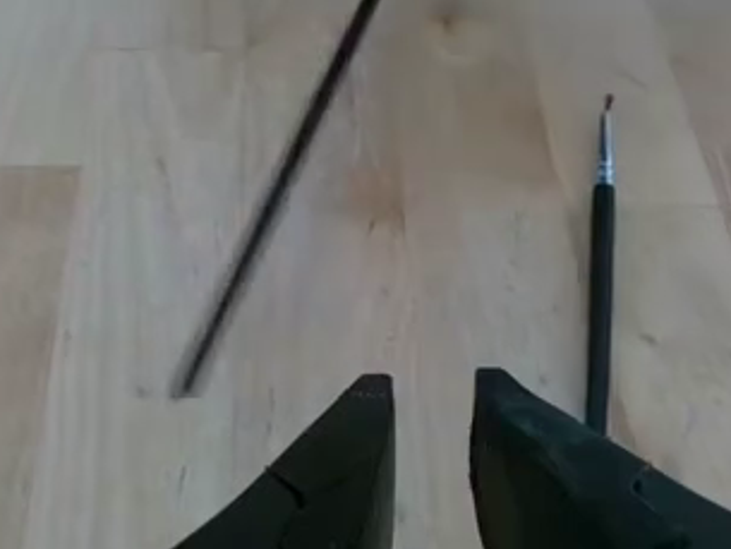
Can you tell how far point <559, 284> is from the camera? about 8.4 in
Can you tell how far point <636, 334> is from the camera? about 8.1 in
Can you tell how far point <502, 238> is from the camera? about 8.6 in
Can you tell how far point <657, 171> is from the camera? about 9.2 in
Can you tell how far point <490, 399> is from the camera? about 3.8 in
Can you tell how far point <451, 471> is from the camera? about 7.3 in
